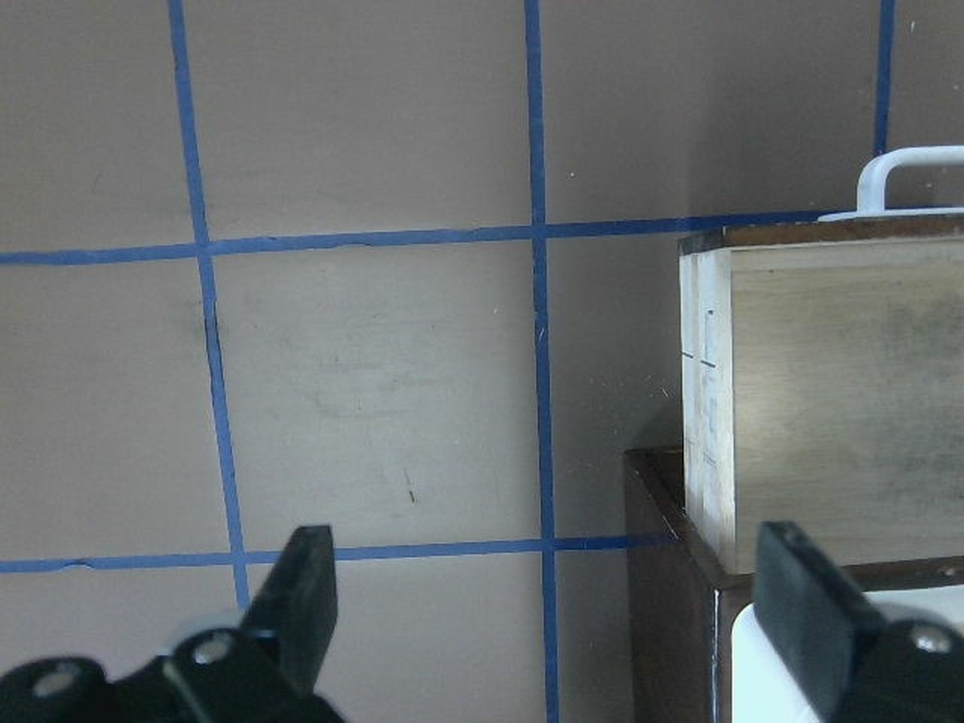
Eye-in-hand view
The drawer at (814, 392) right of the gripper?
Yes
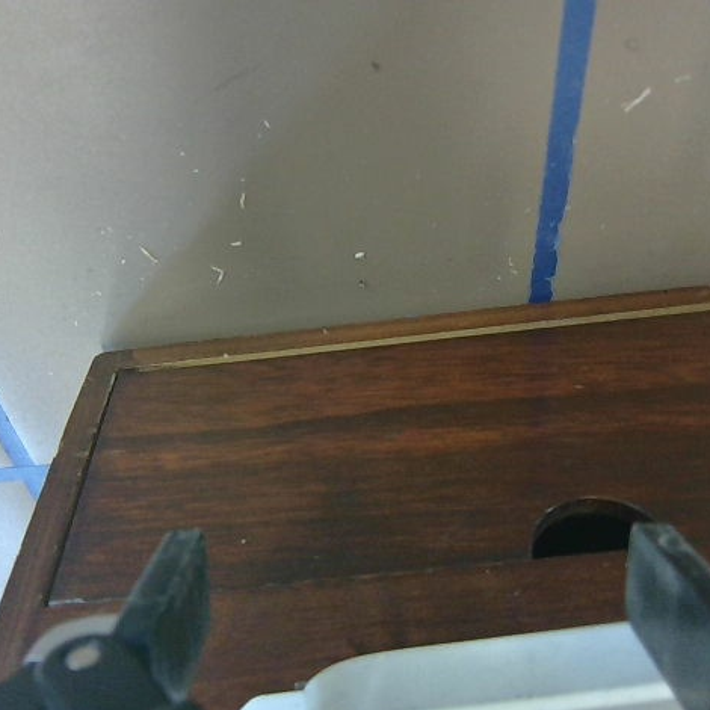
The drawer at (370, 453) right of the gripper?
No
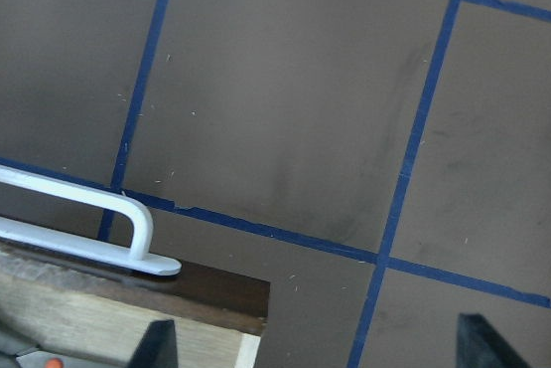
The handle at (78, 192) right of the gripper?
No
